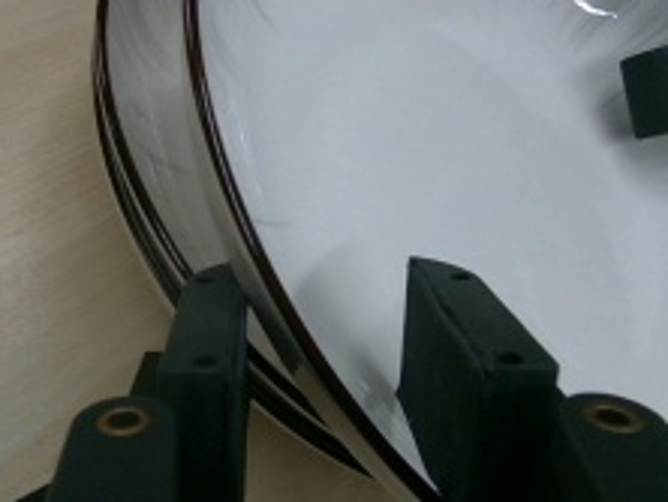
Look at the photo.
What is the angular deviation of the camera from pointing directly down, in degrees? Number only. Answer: 42
